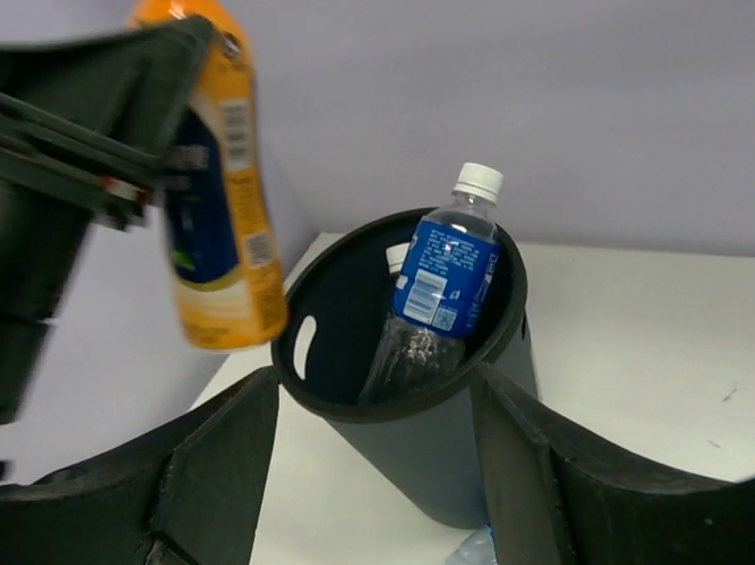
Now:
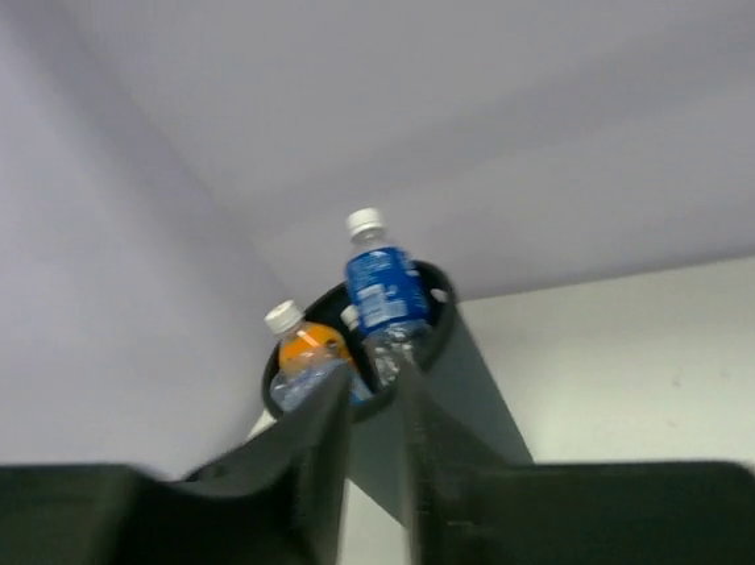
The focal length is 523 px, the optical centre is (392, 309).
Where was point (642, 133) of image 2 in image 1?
[753, 92]
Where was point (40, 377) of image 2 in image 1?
out of view
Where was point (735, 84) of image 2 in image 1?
out of view
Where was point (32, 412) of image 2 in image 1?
out of view
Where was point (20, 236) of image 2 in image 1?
out of view
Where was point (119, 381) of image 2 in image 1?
[81, 284]
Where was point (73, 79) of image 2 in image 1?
out of view
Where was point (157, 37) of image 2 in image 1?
out of view
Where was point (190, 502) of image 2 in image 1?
on the gripper
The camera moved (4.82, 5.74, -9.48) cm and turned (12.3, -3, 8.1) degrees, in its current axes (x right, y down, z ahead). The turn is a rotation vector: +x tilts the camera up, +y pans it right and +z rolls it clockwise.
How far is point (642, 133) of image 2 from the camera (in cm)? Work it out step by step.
Match in image 1: (753, 92)
Lens distortion: small
Corrected for the turn = (753, 92) rotated by (-12.3, 3, -8.1) degrees = (741, 162)
Parallax in x = 741 - 642 = 99 px
Pixels from centre = 741 - 392 = 349 px
Depth = (focal length · move right - pixels from centre · move ahead) / parallax = (523 · 4.82 - 349 · (-9.48)) / 99 = (2520.86 - (-3308.52)) / 99 = 5829.38 / 99 = 58.9 cm
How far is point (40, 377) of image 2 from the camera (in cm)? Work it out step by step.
Match in image 1: out of view, so can't triangulate
Depth by eye ≈ 66.8 cm
